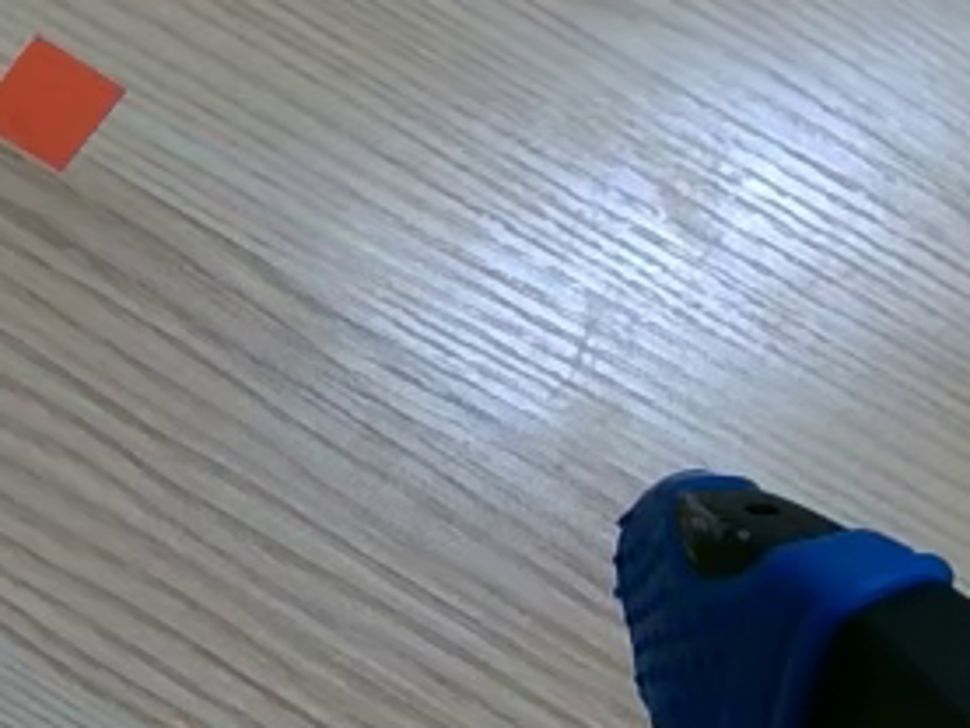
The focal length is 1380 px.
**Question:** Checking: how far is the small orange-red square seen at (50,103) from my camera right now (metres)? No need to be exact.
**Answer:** That's 0.25 m.

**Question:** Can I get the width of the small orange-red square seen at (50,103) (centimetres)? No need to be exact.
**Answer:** That'd be about 2 cm.

